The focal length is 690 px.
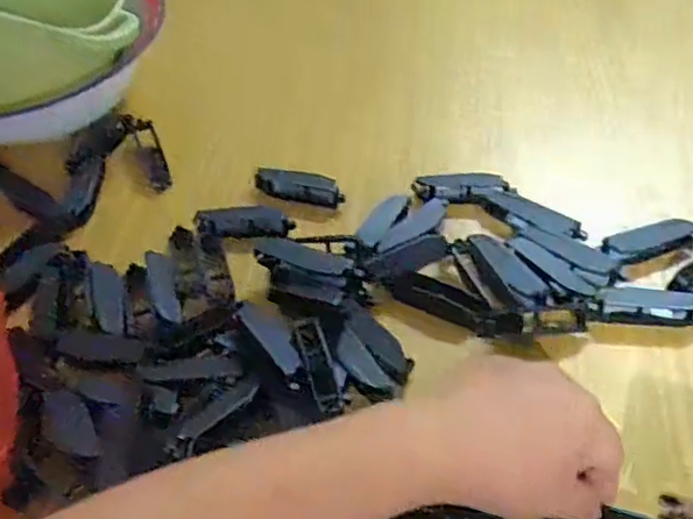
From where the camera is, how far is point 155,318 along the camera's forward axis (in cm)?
45.3

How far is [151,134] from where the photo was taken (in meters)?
0.59

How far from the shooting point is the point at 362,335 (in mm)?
430

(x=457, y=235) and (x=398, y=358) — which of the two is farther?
(x=457, y=235)

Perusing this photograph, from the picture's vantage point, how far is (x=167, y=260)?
49.7 cm

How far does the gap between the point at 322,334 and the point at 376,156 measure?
0.707 ft

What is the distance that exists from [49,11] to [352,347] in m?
0.57

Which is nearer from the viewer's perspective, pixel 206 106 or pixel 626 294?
pixel 626 294

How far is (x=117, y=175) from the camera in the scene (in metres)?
0.58

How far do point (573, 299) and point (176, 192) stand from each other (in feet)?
1.03

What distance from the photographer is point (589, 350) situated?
436 mm

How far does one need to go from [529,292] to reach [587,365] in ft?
0.19

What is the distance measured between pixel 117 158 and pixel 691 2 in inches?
22.85

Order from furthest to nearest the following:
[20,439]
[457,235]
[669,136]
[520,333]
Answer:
[669,136]
[457,235]
[520,333]
[20,439]

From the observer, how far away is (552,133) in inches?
22.76

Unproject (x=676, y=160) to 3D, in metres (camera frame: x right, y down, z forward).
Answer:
(0.259, -0.078, 0.545)

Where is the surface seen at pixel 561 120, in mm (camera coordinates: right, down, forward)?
(183, -118, 590)

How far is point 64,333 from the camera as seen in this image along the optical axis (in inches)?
17.32

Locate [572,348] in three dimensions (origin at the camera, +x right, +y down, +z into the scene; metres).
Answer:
(0.143, 0.056, 0.438)

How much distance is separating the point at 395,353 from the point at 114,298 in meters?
0.19

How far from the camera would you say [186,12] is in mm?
631

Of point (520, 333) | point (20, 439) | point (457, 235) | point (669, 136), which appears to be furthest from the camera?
point (669, 136)

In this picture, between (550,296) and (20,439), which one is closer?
(20,439)
